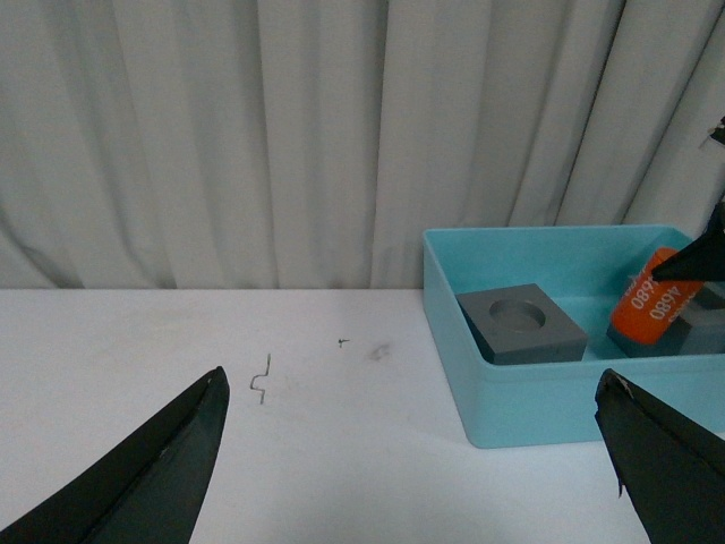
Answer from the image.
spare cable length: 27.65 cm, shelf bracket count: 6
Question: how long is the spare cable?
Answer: 27.65 cm

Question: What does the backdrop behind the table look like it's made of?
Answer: fabric, like a curtain

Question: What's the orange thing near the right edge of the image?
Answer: It's an orange cylinder with white digits printed on it.

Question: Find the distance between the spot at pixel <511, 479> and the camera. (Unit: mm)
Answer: In this image, the depth of the spot at pixel <511, 479> is roughly 366 mm.

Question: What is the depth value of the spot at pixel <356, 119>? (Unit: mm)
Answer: Looking through the camera, the spot at pixel <356, 119> is about 469 mm away.

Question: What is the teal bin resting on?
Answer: the white table

